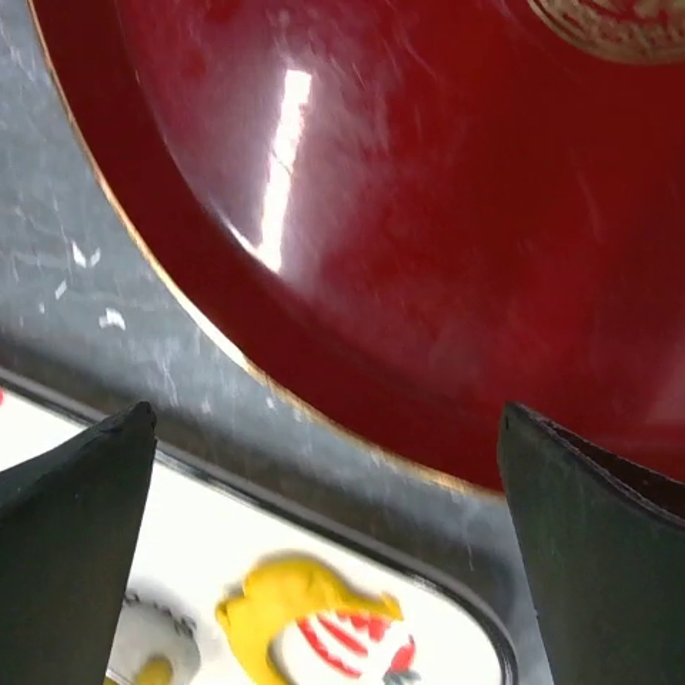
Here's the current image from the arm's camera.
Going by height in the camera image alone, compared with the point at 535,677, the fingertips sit higher.
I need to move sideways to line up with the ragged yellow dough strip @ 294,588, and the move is 13 mm left.
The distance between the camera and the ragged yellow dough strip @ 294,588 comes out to 239 mm.
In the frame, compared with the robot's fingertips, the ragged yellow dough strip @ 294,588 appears lower.
